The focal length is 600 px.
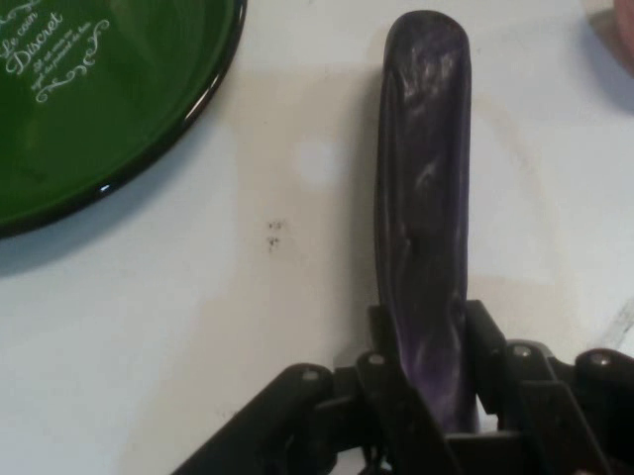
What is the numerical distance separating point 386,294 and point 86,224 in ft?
0.471

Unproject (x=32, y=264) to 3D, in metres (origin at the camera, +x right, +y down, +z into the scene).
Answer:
(-0.120, 0.012, 0.254)

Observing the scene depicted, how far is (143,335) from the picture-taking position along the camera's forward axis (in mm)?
238

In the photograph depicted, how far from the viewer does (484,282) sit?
23.4cm

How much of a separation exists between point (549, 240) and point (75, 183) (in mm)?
199

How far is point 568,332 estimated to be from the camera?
8.84 inches

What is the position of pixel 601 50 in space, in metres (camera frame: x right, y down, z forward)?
(0.127, -0.083, 0.270)

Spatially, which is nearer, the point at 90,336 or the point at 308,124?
the point at 90,336

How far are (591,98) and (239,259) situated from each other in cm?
16.7

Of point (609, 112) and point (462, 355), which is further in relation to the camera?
point (609, 112)

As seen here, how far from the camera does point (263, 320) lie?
236 millimetres

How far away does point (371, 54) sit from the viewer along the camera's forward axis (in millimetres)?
280

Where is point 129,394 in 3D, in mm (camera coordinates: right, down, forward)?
(-72, 60, 229)

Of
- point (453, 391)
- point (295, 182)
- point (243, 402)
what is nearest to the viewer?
point (453, 391)

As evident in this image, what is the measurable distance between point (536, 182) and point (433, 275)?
0.092 meters

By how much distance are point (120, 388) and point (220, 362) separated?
0.039m

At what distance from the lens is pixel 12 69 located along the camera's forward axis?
292mm

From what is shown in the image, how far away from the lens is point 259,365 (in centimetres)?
22.9

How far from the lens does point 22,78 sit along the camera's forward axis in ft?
0.951

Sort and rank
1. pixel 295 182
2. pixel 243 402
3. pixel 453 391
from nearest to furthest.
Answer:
pixel 453 391 < pixel 243 402 < pixel 295 182

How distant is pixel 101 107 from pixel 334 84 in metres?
0.108

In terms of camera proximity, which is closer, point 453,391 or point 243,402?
point 453,391

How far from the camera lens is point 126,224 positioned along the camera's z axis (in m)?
0.257
